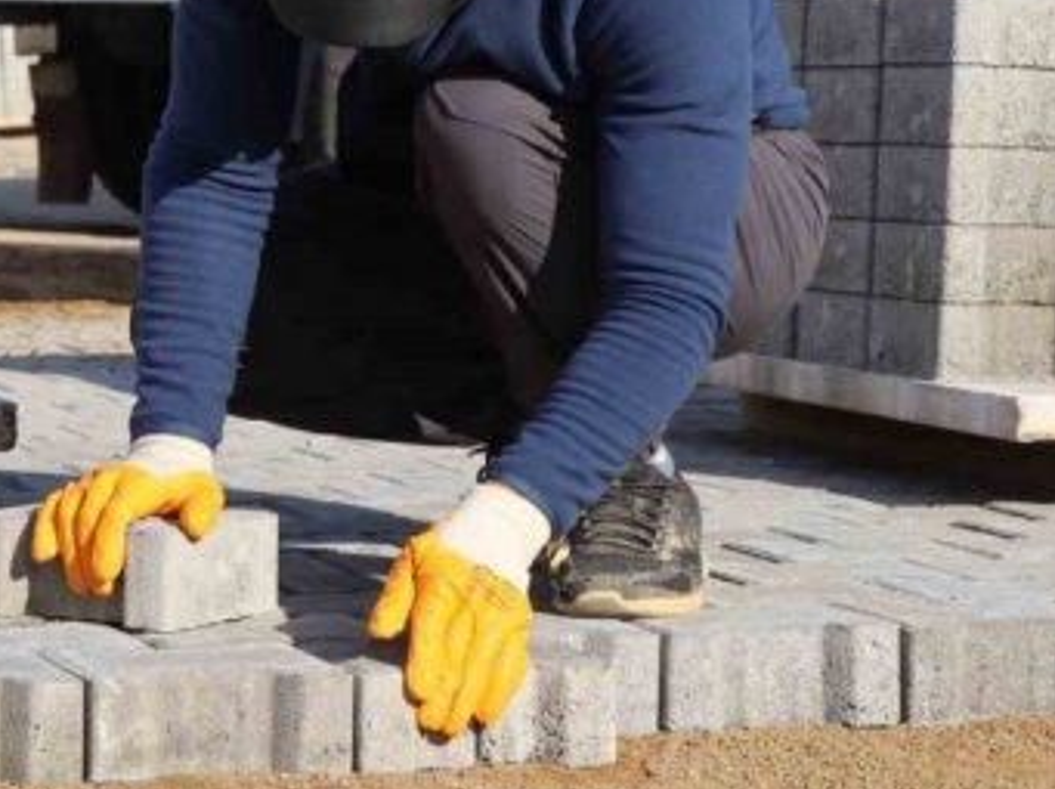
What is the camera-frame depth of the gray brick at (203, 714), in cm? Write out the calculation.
Opposite edges: (86, 714), (354, 714)
Actual size across the line of sight ~ 33.0 cm
Apparent size = 354 - 86 = 268 px
Focal length ~ 3060 px
Distance = focal length * actual size / apparent size = 3060 * 33.0 / 268 = 376.8 cm
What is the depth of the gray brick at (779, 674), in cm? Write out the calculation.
Opposite edges: (661, 673), (901, 673)
Actual size across the line of sight ~ 32.5 cm
Apparent size = 901 - 661 = 240 px
Distance = focal length * actual size / apparent size = 3060 * 32.5 / 240 = 414.4 cm
